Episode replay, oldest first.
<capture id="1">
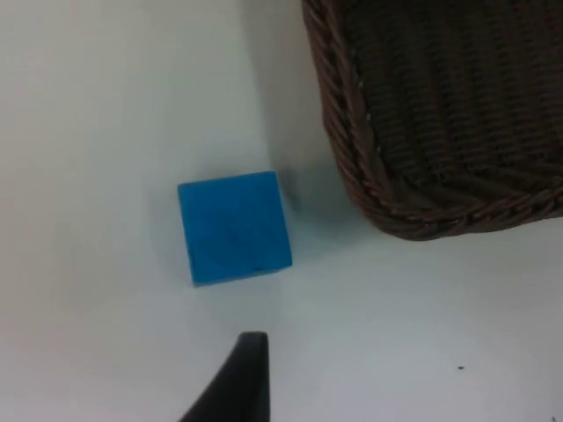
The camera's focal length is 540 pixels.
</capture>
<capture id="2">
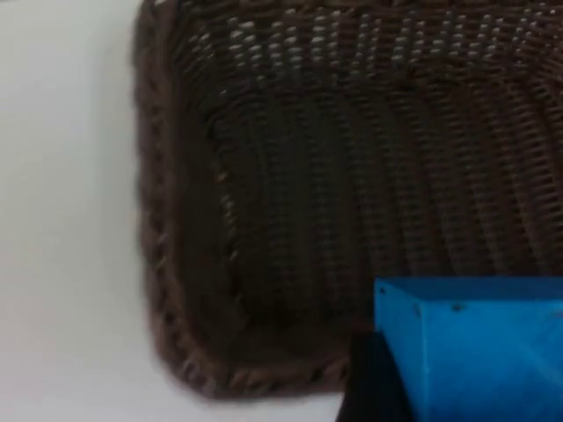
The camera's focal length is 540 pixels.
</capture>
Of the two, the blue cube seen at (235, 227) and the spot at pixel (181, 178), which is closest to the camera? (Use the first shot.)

The blue cube seen at (235, 227).

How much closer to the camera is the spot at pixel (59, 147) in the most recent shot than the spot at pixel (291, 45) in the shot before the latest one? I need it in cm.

4.7 cm.

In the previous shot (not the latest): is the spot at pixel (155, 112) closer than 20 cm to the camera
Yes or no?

No.

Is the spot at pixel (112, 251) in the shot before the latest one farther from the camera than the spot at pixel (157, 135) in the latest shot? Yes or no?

Yes.

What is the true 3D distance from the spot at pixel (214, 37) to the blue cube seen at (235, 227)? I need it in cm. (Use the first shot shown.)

13.5 cm.

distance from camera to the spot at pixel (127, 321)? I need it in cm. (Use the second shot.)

26.5 cm.

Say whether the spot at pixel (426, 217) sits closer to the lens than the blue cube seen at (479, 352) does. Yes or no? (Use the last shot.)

No.

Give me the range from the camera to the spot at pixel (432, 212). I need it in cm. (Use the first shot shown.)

26.1 cm.

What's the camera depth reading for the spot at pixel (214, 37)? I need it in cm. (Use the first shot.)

32.9 cm.

